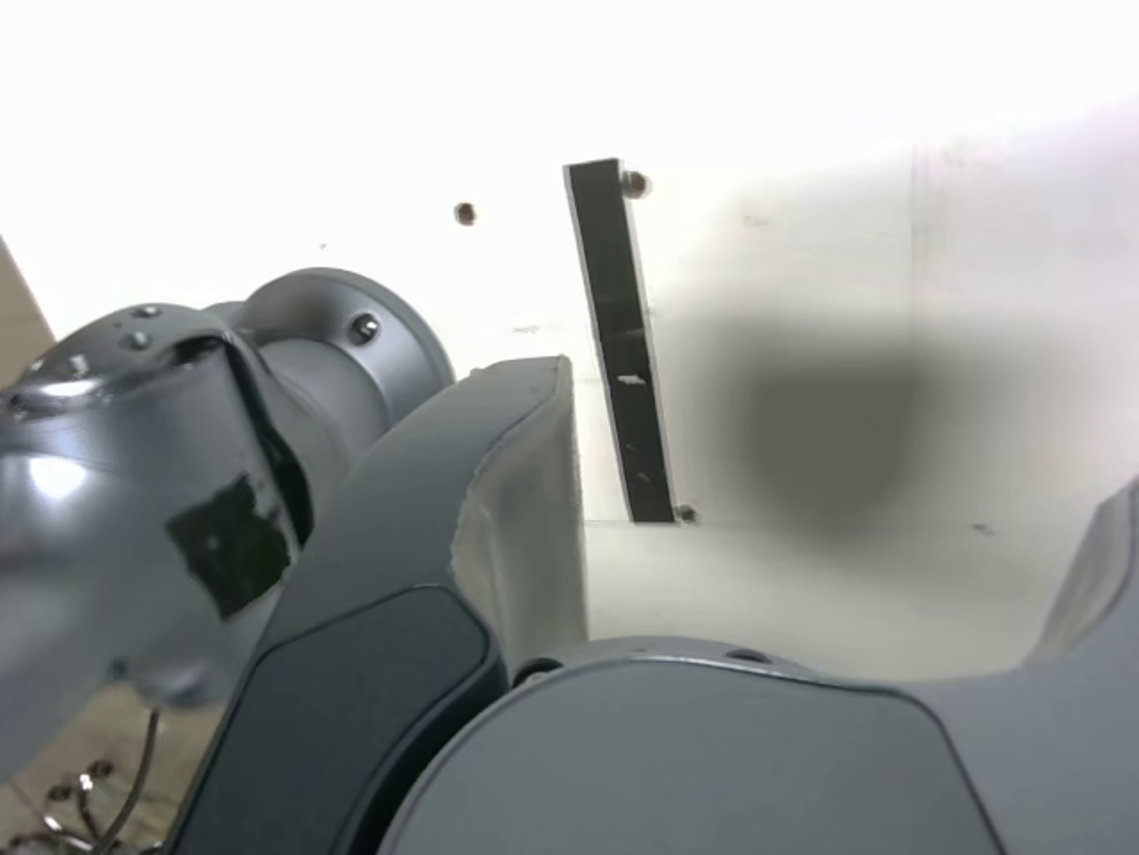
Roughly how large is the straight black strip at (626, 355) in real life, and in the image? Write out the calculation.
True span ≈ 14.8 cm
Endpoints: (591, 163), (657, 522)
Span in the image = sqrt((657 - 591)^2 + (522 - 163)^2) = 365 px
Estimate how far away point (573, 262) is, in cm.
25.4
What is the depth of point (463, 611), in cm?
7.1
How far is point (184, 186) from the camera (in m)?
0.283
